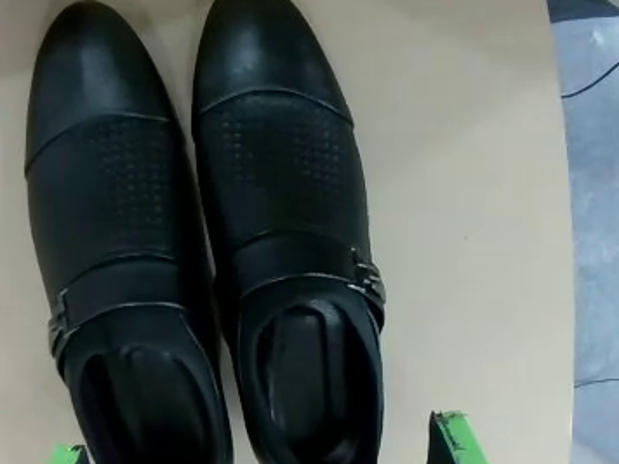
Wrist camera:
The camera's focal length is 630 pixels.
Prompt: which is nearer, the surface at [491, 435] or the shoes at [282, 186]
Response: the shoes at [282, 186]

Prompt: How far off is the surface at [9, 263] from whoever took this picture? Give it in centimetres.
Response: about 34.4 cm

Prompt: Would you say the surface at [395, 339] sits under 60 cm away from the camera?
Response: yes

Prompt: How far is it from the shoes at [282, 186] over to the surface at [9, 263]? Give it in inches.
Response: about 7.1 in

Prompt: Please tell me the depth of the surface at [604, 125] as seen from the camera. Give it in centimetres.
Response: about 121.4 cm

